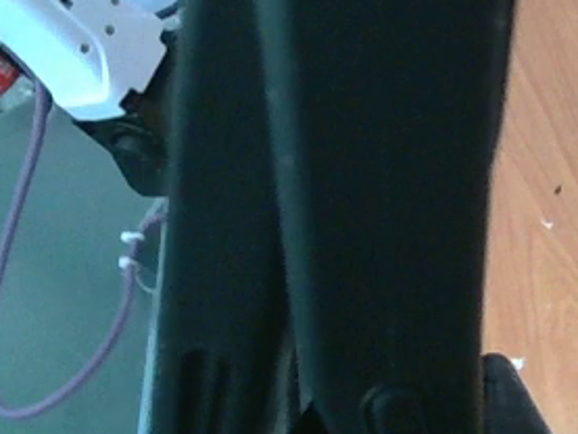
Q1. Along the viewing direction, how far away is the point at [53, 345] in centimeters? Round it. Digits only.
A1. 65

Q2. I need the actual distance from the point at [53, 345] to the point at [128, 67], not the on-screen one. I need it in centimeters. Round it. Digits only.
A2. 26

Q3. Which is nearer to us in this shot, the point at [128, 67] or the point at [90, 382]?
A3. point at [128, 67]

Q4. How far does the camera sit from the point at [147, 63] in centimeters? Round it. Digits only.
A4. 48

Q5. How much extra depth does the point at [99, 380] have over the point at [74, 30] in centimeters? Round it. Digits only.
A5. 15

